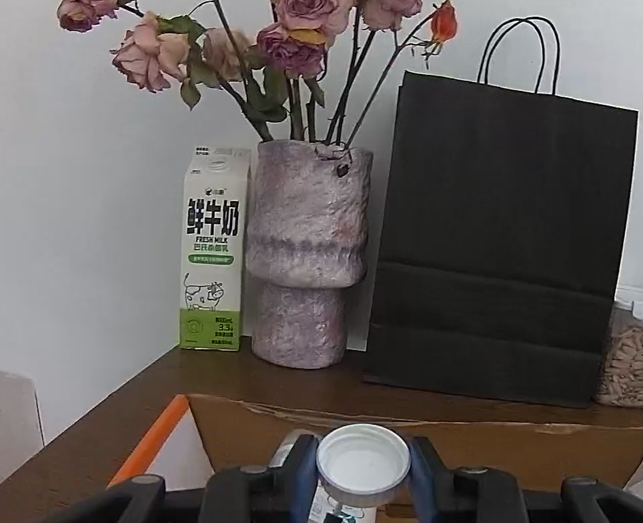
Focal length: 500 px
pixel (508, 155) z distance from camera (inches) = 18.9
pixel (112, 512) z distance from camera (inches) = 3.2
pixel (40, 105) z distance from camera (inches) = 27.1
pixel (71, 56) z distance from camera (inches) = 26.3
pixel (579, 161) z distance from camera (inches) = 18.0
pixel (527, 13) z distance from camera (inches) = 21.4
